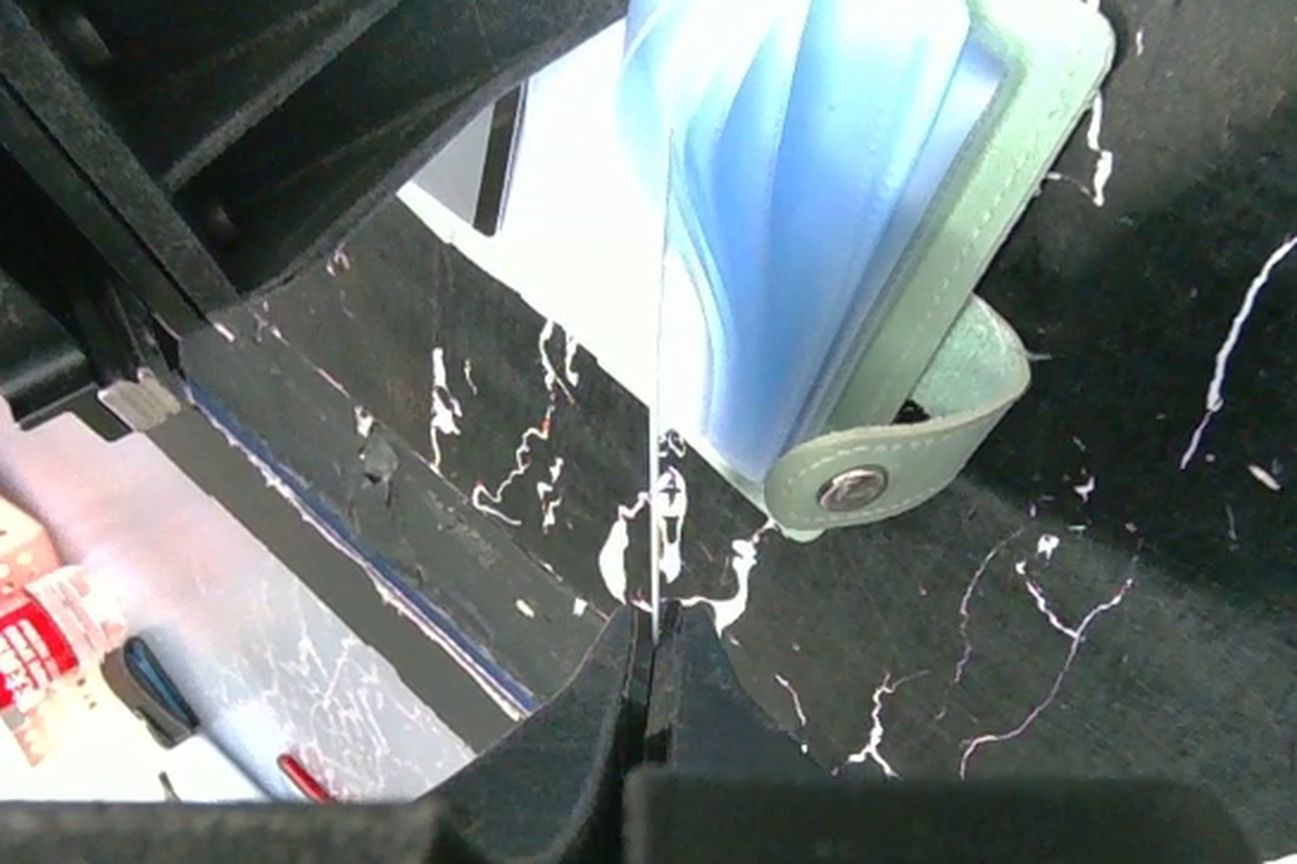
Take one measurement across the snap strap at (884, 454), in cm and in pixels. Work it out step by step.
True size ≈ 4.5 cm
Endpoints: (788, 534), (1019, 343)
Size in pixels = √((1019 - 788)² + (534 - 343)²) = 300 px
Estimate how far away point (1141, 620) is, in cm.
16.3
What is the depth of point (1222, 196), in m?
0.13
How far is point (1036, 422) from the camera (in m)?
0.16
